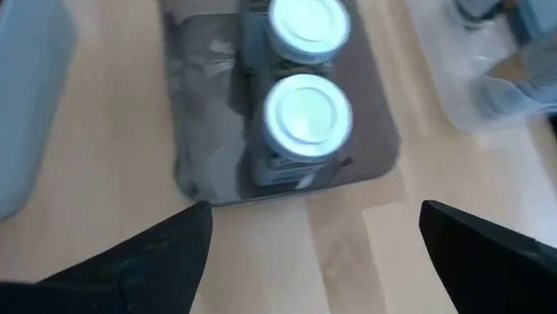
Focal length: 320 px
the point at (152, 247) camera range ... 7.0 centimeters
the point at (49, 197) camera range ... 23.9 centimeters
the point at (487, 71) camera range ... 32.3 centimeters
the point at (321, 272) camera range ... 25.5 centimeters
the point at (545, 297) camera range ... 6.0 centimeters
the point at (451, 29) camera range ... 35.6 centimeters
